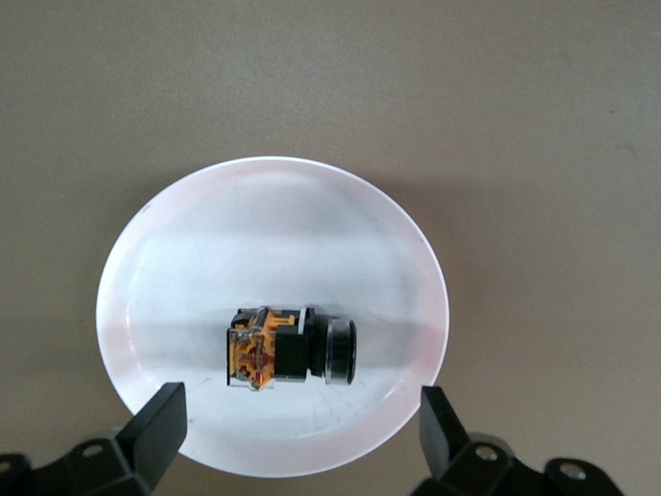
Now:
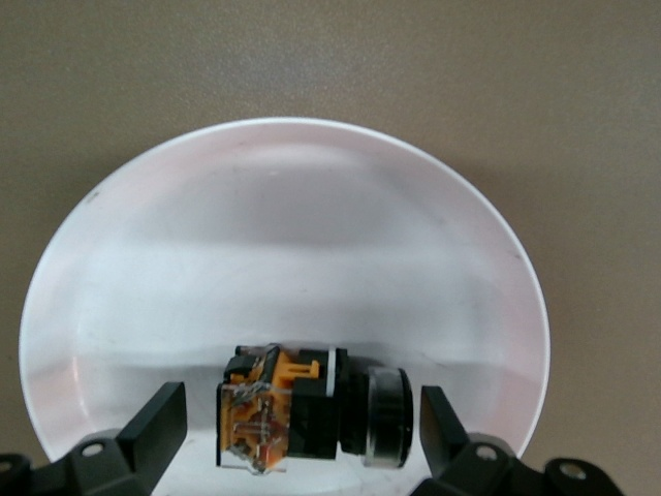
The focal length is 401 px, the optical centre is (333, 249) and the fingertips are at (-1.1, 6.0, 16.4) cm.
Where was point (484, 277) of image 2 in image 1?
[407, 256]
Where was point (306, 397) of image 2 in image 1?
[285, 335]
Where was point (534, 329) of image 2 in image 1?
[439, 295]
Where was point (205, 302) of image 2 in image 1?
[216, 277]
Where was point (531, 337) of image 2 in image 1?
[438, 300]
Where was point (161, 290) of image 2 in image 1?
[186, 270]
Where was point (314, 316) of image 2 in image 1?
[291, 286]
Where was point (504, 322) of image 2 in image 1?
[421, 289]
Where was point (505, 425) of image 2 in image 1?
[425, 362]
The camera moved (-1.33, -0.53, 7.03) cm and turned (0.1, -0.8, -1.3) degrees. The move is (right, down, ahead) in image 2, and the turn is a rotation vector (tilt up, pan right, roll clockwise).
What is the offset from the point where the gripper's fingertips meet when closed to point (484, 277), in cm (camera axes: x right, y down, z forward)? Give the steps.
Same point in image 1: (407, 256)
Lens distortion: small
Without the rotation = (407, 256) rotated by (-0.1, 0.8, 1.3) degrees = (413, 258)
Parallax in x = 413 - 484 = -71 px
Pixels from centre = 413 - 333 = 80 px
Depth = (focal length * move right - pixels from centre * move ahead) / parallax = (401 * (-1.33) - 80 * 7.03) / (-71) = (-533.33 - 562.4) / (-71) = -1095.73 / (-71) = 15.4 cm
Right of the camera = (x - centre x) * depth / focal length = (484 - 333) * 15.4 / 401 = 5.8 cm
Down from the camera = (y - centre y) * depth / focal length = (277 - 249) * 15.4 / 401 = 1.1 cm
From the fingertips = (right, down, depth) - fingertips = (5.8, 1.1, 15.4) - (-1.1, 6.0, 16.4) = (6.9, -4.9, -1.0) cm
Would the fingertips close on that exact spot? no
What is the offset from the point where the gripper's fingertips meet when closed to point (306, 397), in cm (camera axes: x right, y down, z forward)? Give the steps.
Same point in image 1: (285, 335)
Lens distortion: small
Without the rotation = (285, 335) rotated by (-0.1, 0.8, 1.3) degrees = (289, 335)
Parallax in y = 335 - 397 = -62 px
Pixels from centre = 335 - 249 = 86 px
Depth = (focal length * move down - pixels from centre * move ahead) / parallax = (401 * (-0.53) - 86 * 7.03) / (-62) = (-212.53 - 604.58) / (-62) = -817.11 / (-62) = 13.2 cm
Right of the camera = (x - centre x) * depth / focal length = (306 - 333) * 13.2 / 401 = -0.9 cm
Down from the camera = (y - centre y) * depth / focal length = (397 - 249) * 13.2 / 401 = 4.9 cm
From the fingertips = (right, down, depth) - fingertips = (-0.9, 4.9, 13.2) - (-1.1, 6.0, 16.4) = (0.2, -1.1, -3.2) cm
Would the fingertips close on that exact spot? maybe
